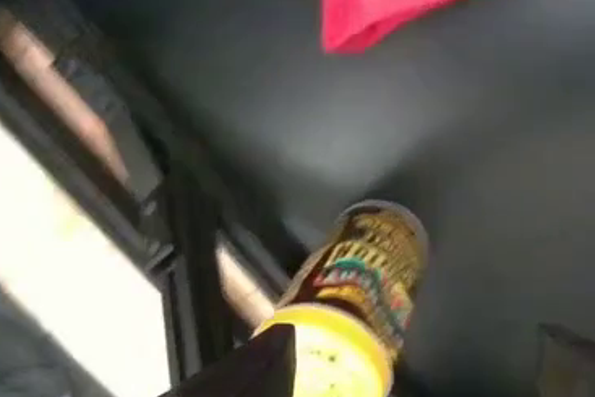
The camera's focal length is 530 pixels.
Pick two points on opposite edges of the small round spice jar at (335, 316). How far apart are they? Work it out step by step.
True span ≈ 4.8 cm
Opposite edges: (279, 301), (402, 335)
Apparent span = sqrt((402 - 279)^2 + (335 - 301)^2) = 128 px
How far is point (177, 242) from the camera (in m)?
0.22
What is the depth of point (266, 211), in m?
0.27
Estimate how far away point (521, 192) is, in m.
0.24
